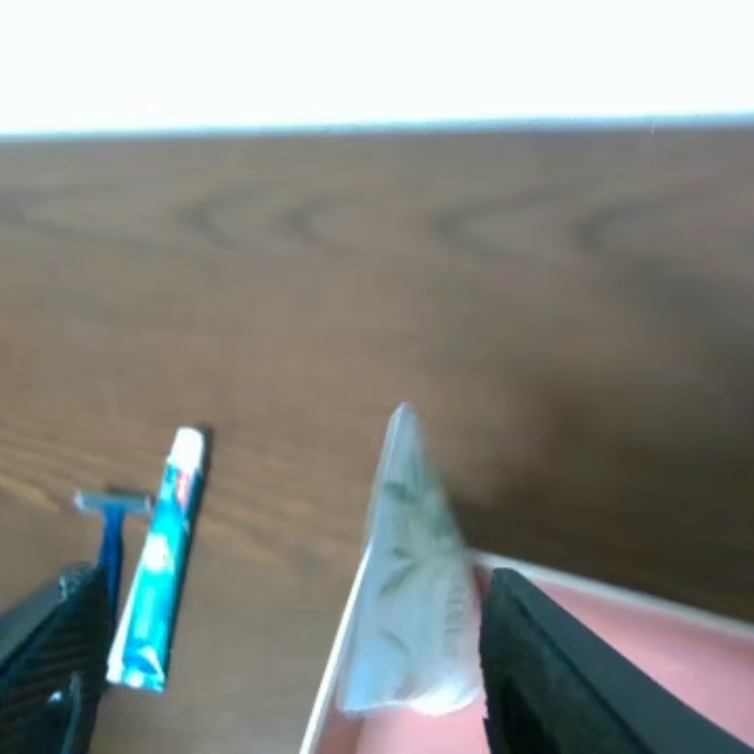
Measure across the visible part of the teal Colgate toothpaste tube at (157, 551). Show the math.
Physical size: about 14.6 cm
Endpoints: (134, 685), (180, 427)
Apparent size = sqrt((180 - 134)^2 + (685 - 427)^2) = 262 px
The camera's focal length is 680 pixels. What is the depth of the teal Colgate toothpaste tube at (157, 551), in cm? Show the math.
Depth = focal length * physical size / apparent size = 680 * 14.6 / 262 = 37.9 cm
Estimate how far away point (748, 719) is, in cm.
28.8
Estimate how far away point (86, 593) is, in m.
0.086
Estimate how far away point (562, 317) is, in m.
0.406
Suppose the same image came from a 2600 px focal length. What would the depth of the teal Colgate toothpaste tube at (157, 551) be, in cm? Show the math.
Depth = focal length * physical size / apparent size = 2600 * 14.6 / 262 = 144.9 cm
